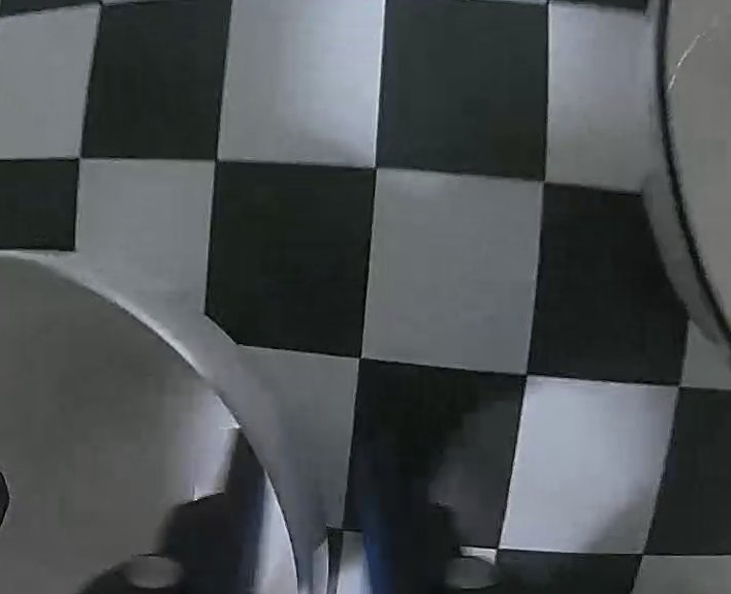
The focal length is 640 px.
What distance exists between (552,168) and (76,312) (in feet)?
0.405

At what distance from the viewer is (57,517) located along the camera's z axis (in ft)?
0.537

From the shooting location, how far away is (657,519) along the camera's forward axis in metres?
0.150

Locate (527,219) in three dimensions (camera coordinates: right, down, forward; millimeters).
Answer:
(39, -18, 148)

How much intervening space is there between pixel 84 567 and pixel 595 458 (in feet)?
0.475

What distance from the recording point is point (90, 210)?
16.3 centimetres

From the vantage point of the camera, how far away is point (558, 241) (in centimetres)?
14.8

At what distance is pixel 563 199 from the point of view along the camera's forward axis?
0.481ft

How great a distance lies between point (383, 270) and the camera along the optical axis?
0.154m

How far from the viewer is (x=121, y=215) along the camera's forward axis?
0.532 feet

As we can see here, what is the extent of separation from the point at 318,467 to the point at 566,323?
7.2 cm

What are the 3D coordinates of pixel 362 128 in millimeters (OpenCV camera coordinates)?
(0, -41, 152)

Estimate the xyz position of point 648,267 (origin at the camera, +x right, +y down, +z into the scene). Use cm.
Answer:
(6.9, -0.7, 14.5)

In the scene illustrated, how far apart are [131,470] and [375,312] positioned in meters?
0.083

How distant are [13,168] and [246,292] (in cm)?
8.2

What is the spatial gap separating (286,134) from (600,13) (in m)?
0.085

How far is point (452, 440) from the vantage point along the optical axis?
0.510 feet

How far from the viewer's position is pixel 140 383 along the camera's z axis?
163 millimetres
